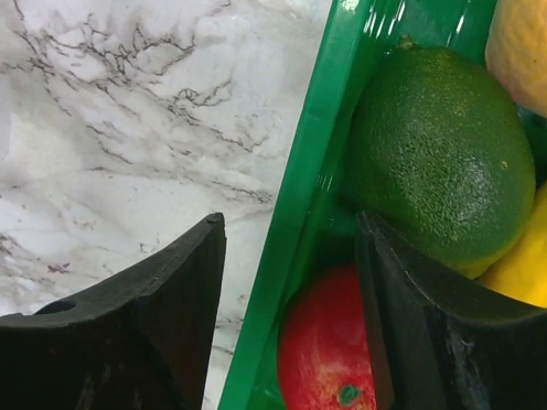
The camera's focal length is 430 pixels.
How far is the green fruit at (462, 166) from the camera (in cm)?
14.8
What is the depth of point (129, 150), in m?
0.223
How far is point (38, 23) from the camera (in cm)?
21.3
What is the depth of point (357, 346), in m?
0.155
